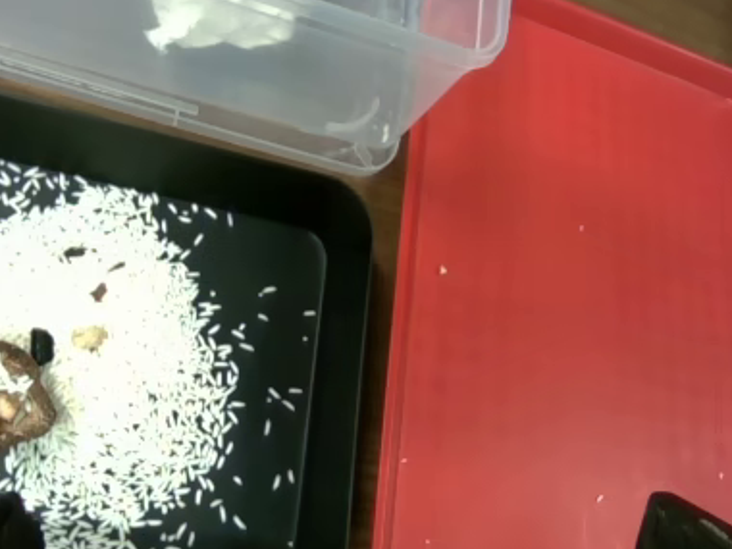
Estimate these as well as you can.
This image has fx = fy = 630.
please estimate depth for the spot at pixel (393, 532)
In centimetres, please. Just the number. 28.7
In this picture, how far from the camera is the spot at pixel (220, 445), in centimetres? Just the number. 27.0
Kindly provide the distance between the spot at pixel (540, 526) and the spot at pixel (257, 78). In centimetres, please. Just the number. 26.0
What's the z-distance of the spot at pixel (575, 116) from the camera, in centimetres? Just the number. 41.6
